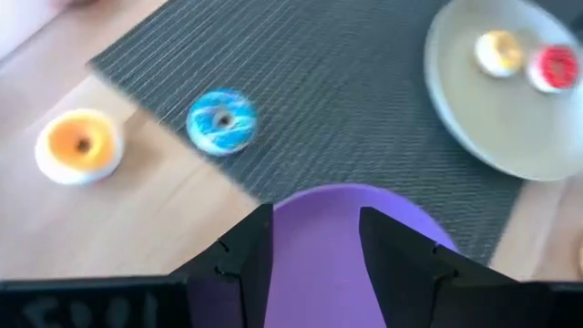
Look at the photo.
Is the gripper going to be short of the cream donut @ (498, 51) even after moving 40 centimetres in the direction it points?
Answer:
no
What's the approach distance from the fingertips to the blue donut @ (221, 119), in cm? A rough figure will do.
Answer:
Something like 12 centimetres.
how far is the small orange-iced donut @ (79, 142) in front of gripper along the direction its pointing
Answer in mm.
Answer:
Approx. 95 millimetres.
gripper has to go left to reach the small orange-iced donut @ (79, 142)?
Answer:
yes
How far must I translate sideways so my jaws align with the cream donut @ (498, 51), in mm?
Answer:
Something like 201 millimetres right.
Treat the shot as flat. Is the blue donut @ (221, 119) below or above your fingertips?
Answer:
The blue donut @ (221, 119) appears above the fingertips in the shot.
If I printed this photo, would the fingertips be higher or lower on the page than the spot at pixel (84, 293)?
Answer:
The fingertips are higher in the photo.
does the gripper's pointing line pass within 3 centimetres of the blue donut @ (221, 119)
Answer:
no
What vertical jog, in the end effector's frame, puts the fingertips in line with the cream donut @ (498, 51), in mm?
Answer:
Move 65 millimetres up.
